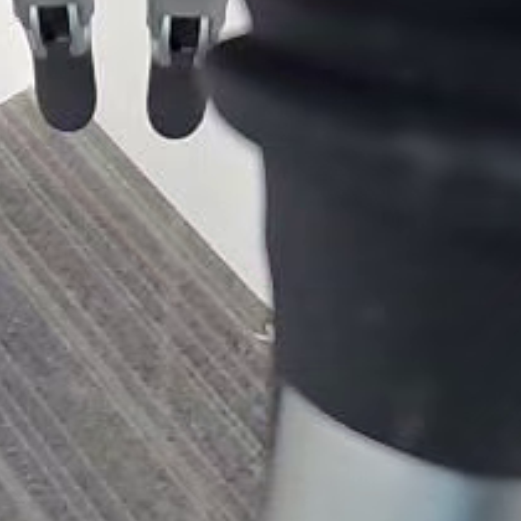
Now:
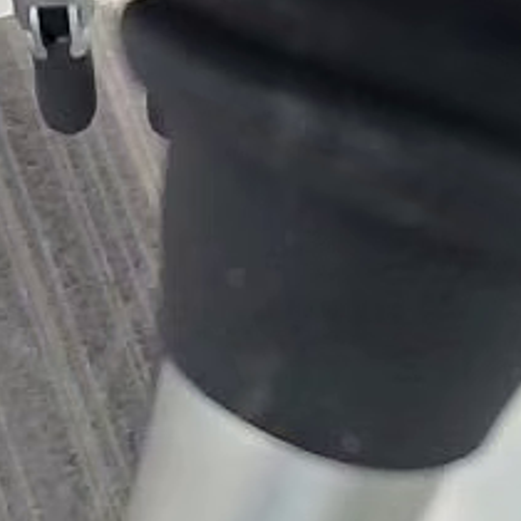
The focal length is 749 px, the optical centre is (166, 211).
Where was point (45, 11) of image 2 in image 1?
on the gripper
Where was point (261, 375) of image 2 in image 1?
on the gripper
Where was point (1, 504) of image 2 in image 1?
out of view
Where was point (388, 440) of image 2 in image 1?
on the gripper
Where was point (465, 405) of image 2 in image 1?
on the gripper
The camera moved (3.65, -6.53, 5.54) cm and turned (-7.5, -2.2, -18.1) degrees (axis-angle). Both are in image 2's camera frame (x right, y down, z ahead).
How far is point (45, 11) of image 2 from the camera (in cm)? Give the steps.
In image 1: it moves with the camera, so can't triangulate
Estimated depth ≈ 16.4 cm
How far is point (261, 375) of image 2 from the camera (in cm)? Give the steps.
In image 1: it moves with the camera, so can't triangulate
Estimated depth ≈ 6.4 cm
